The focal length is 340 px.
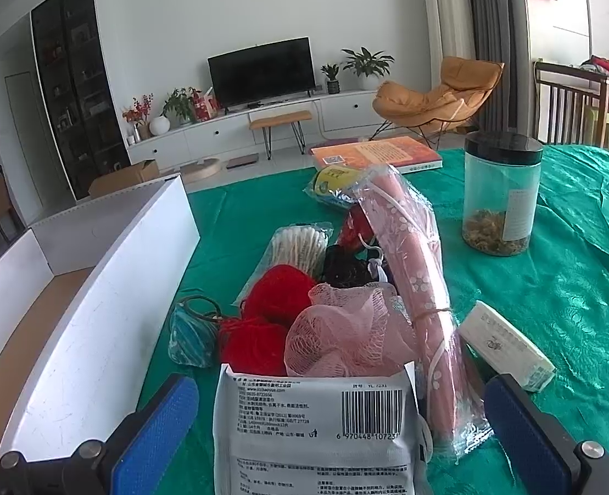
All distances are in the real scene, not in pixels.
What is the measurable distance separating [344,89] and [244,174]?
1.200 metres

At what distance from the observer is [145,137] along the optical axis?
2842 mm

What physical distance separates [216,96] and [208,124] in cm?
28.4

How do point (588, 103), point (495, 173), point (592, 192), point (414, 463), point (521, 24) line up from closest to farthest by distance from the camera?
point (414, 463) < point (495, 173) < point (592, 192) < point (588, 103) < point (521, 24)

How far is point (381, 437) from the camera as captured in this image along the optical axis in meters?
0.154

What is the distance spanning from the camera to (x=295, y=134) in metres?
2.748

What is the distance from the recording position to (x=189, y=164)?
283.8cm

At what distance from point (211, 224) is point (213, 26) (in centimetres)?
280.3

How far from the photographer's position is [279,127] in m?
2.735

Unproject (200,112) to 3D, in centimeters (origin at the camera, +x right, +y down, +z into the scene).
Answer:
(-94.0, -119.9, 273.9)

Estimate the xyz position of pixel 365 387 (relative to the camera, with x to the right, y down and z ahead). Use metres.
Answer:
(0.032, 0.074, 0.166)

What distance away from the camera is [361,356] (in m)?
0.189

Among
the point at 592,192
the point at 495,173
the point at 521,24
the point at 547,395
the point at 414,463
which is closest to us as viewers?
the point at 414,463

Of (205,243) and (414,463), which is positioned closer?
(414,463)

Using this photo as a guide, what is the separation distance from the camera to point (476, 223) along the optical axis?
0.328 m

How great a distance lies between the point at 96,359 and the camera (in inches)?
8.31

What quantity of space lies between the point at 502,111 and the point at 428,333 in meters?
2.745

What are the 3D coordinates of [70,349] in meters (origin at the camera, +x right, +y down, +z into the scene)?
(-0.164, 0.064, 0.185)

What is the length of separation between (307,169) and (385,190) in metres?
0.432

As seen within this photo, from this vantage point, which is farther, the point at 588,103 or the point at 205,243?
the point at 588,103

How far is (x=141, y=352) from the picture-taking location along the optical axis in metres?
0.277

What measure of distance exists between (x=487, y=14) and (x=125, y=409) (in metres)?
2.970

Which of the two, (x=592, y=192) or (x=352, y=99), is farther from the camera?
(x=352, y=99)
